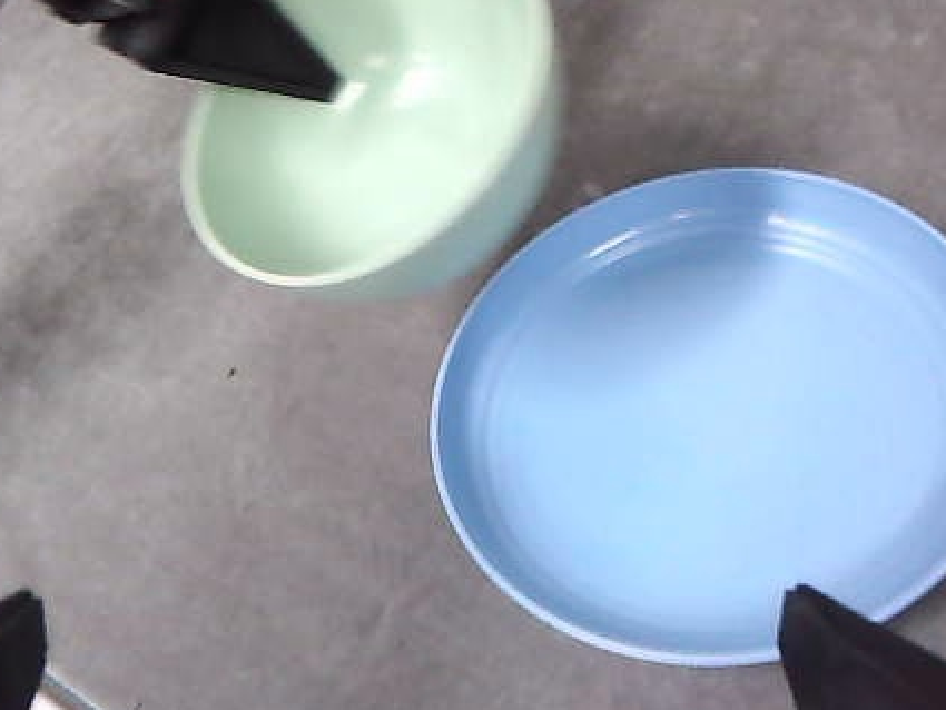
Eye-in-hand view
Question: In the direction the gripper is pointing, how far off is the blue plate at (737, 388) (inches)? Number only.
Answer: 10

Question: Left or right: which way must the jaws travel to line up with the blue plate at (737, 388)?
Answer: right

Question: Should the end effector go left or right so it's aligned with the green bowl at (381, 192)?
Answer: left

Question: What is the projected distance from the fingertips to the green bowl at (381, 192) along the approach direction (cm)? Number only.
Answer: 29

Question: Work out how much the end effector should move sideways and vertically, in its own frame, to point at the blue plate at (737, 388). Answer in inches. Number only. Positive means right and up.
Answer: [5, -3]

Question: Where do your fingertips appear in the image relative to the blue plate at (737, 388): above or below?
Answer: below

